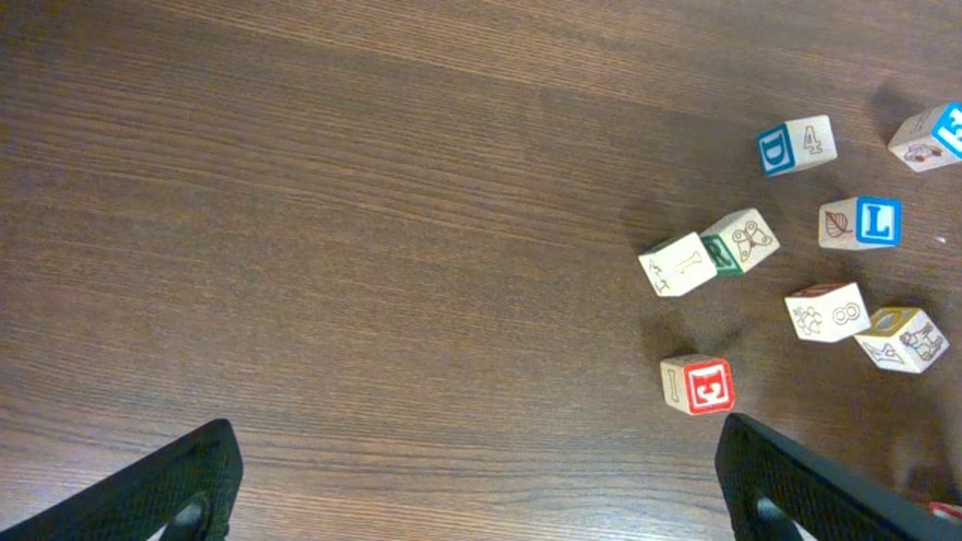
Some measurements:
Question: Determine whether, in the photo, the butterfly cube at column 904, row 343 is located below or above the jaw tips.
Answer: Above.

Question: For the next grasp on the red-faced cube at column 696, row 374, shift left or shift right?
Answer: Right.

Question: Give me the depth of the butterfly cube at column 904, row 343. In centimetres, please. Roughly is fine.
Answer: 31 centimeters.

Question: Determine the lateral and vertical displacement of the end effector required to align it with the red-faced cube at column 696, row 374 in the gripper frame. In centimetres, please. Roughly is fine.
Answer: Right: 13 centimeters, down: 11 centimeters.

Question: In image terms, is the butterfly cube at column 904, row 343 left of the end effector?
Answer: Nope.

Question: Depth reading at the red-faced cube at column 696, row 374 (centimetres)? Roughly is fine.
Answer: 30 centimeters.

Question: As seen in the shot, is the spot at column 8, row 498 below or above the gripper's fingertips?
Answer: Below.

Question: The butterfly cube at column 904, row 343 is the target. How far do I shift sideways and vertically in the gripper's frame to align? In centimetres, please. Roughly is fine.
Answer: Right: 27 centimeters, down: 11 centimeters.

